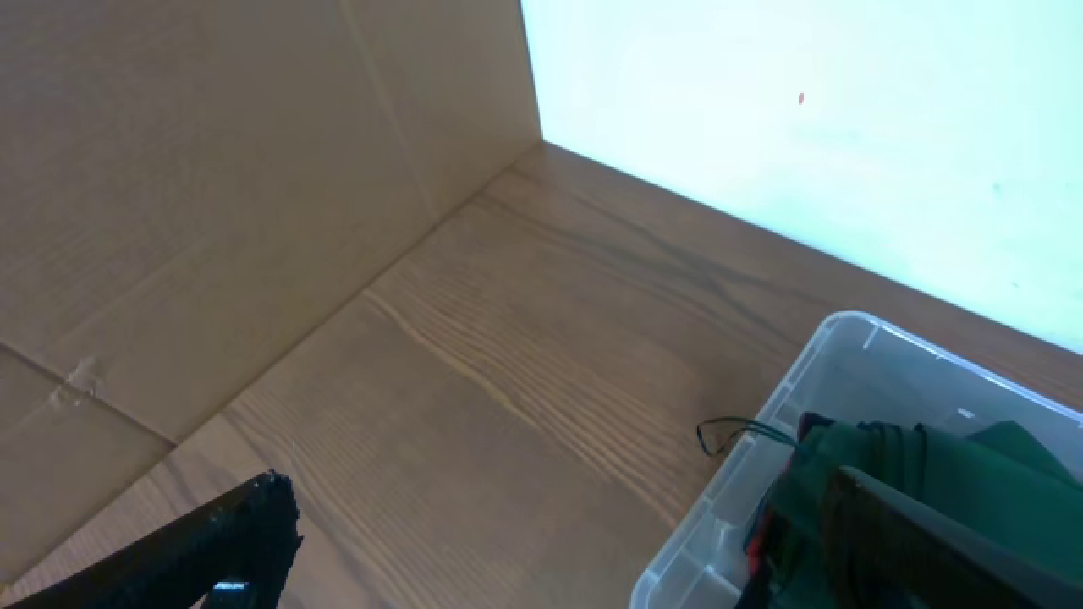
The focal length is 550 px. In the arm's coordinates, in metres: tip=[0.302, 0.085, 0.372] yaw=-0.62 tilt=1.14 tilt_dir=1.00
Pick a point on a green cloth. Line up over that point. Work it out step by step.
Green cloth: at (1000, 449)
Spot straight below the gripper: below the image
Gap right in the image ≈ 0.253 m
Gap up in the image ≈ 0.105 m
Image right, in the arm's axes = (cos(yaw), sin(yaw)) = (cos(-0.62), sin(-0.62)) = (0.814, -0.581)
Image up, in the arm's axes = (-sin(yaw), cos(yaw)) = (0.581, 0.814)
Move = gap right × image right + gap up × image up = 0.253 × (0.814, -0.581) + 0.105 × (0.581, 0.814) = (0.267, -0.062) m
Target = tip + move = (0.302, 0.085) + (0.267, -0.062) = (0.569, 0.023) m
Length of the move = √(0.267² + (-0.062)²) = 0.274 m
Lined up to begin with (within 0.02 m)? 0.274 ≥ 0.02, so no
